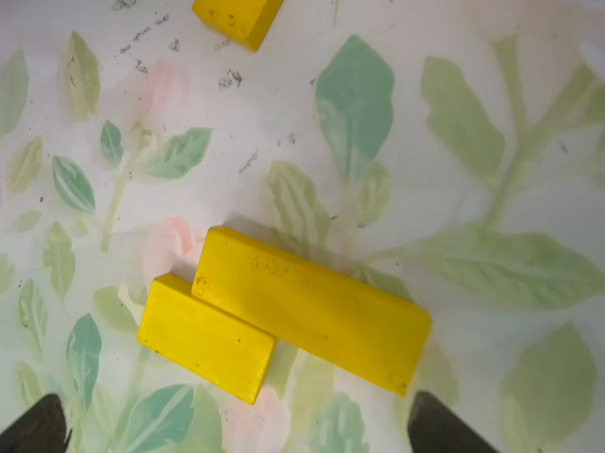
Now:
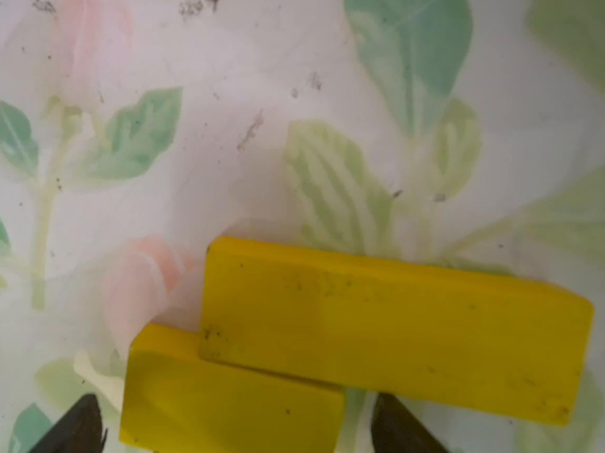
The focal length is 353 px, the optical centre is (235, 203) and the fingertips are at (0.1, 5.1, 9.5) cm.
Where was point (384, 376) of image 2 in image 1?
[298, 335]
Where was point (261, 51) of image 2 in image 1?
[262, 114]
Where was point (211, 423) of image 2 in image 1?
[192, 340]
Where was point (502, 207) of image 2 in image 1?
[401, 238]
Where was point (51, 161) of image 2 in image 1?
[128, 160]
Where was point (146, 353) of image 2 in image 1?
[161, 286]
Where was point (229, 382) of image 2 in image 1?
[206, 315]
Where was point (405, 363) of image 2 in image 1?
[311, 329]
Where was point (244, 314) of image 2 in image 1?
[222, 273]
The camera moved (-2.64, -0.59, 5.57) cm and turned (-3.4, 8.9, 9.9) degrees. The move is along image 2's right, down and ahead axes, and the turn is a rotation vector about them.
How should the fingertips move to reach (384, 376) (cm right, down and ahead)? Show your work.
Same point in image 1: (298, 335)
Lens distortion: small
Without the rotation = (298, 335) rotated by (3.4, -8.9, -9.9) degrees = (261, 302)
Disparity in x = 261 - 384 = -123 px
Pixels from centre = 261 - 235 = 26 px
Depth = (focal length * move right - pixels from centre * move ahead) / disparity = (353 * (-2.64) - 26 * 5.57) / (-123) = (-931.92 - 144.82) / (-123) = -1076.74 / (-123) = 8.8 cm
Right of the camera ≈ 3.7 cm
Down from the camera ≈ 4.0 cm
From the fingertips = (right, down, depth) - fingertips = (3.7, 4.0, 8.8) - (0.1, 5.1, 9.5) = (3.6, -1.1, -0.7) cm
Between the fingers? maybe
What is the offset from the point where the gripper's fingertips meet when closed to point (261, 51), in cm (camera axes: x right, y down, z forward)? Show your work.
Same point in image 1: (262, 114)
Lens distortion: small
Without the rotation = (262, 114) rotated by (3.4, -8.9, -9.9) degrees = (189, 92)
Disparity in x = 189 - 261 = -72 px
Pixels from centre = 189 - 235 = -46 px
Depth = (focal length * move right - pixels from centre * move ahead) / disparity = (353 * (-2.64) - (-46) * 5.57) / (-72) = (-931.92 - (-256.22)) / (-72) = -675.7 / (-72) = 9.4 cm
Right of the camera ≈ 0.7 cm
Down from the camera ≈ -3.8 cm
From the fingertips = (right, down, depth) - fingertips = (0.7, -3.8, 9.4) - (0.1, 5.1, 9.5) = (0.6, -8.9, -0.1) cm
Between the fingers? no
